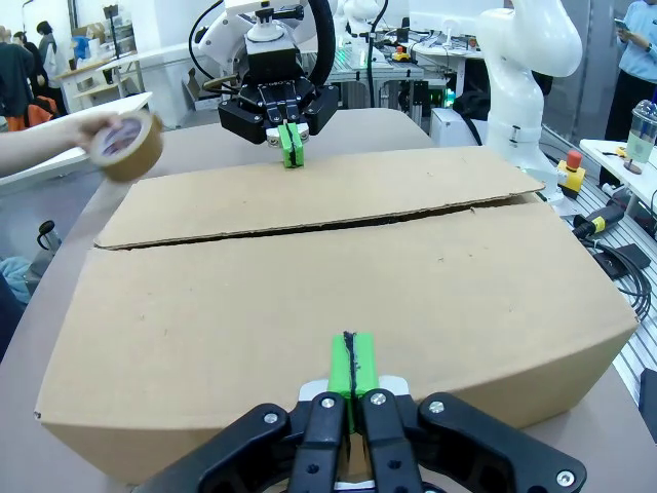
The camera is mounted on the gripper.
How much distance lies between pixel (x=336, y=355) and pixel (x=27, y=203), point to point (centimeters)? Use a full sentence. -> Measured point to point, pixel (x=336, y=355) and pixel (x=27, y=203) are 343.9 cm apart.
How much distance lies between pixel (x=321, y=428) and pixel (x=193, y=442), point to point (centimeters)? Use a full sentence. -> Measured point to point, pixel (x=321, y=428) and pixel (x=193, y=442) are 9.0 cm apart.
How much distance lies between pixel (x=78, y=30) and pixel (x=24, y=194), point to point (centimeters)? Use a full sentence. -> Measured point to point, pixel (x=78, y=30) and pixel (x=24, y=194) are 298.9 cm apart.
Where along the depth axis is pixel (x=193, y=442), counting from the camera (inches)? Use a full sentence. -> The estimated depth of pixel (x=193, y=442) from the camera is 5.7 in.
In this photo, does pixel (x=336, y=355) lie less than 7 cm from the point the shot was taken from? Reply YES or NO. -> NO
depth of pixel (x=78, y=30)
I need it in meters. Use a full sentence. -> Seen from the camera, pixel (x=78, y=30) lies at a depth of 3.741 m.
